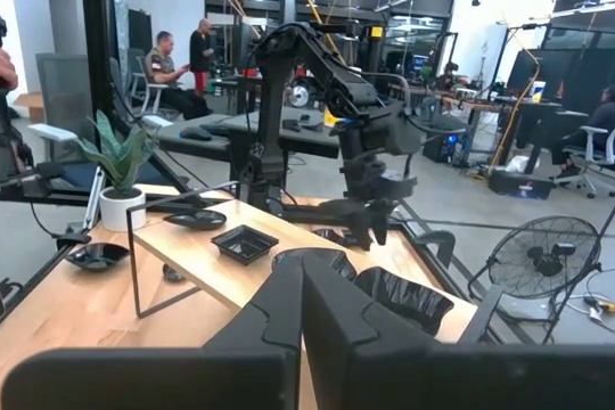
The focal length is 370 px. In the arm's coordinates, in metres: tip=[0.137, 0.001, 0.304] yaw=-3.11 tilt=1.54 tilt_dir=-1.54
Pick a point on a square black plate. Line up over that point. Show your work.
Square black plate: pixel (243, 243)
Going straight down, the gripper lands: below the image
Error right in the image ≈ -0.026 m
Error up in the image ≈ 0.314 m
Image right, in the arm's axes = (cos(yaw), sin(yaw)) = (cos(-3.11), sin(-3.11)) = (-1.000, -0.032)
Image up, in the arm's axes = (-sin(yaw), cos(yaw)) = (0.032, -1.000)
Move = error right × image right + error up × image up = -0.026 × (-1.000, -0.032) + 0.314 × (0.032, -1.000) = (0.036, -0.313) m
New position = tip + move = (0.137, 0.001) + (0.036, -0.313) = (0.173, -0.312) m
Distance to move = √(0.036² + (-0.313)²) = 0.315 m
Lined up already (within 0.02 m)? 0.315 ≥ 0.02, so no
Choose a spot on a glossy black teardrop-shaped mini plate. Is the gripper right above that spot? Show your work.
Glossy black teardrop-shaped mini plate: pixel (203, 220)
Going straight down, the gripper lands: below the image
Error right in the image ≈ -0.084 m
Error up in the image ≈ 0.366 m
Image right, in the arm's axes = (cos(yaw), sin(yaw)) = (cos(-3.11), sin(-3.11)) = (-1.000, -0.032)
Image up, in the arm's axes = (-sin(yaw), cos(yaw)) = (0.032, -1.000)
Move = error right × image right + error up × image up = -0.084 × (-1.000, -0.032) + 0.366 × (0.032, -1.000) = (0.096, -0.363) m
New position = tip + move = (0.137, 0.001) + (0.096, -0.363) = (0.233, -0.362) m
Distance to move = √(0.096² + (-0.363)²) = 0.375 m
Lined up (within 0.02 m)? 0.375 ≥ 0.02, so no
